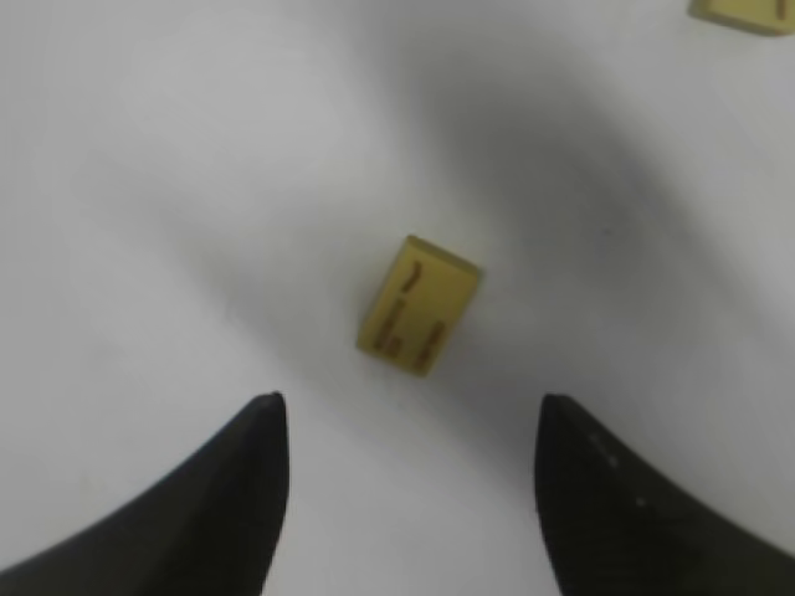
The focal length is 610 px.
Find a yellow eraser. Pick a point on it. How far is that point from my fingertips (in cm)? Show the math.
Where the fingertips would meet: pixel (408, 434), depth ≈ 12.0 cm
Yellow eraser: pixel (424, 298), depth ≈ 16.4 cm
Forward = object depth − fingertip depth = 16.4 − 12.0 = 4.4 cm
Right of the fingertips ≈ 0.5 cm
Down from the fingertips ≈ -2.5 cm
Straight-line distance = √(forward² + right² + down²) = √(4.4² + 0.5² + (-2.5)²) = 5.1 cm
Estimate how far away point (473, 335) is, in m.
0.18
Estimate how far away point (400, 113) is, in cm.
15.9
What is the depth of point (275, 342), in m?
0.18
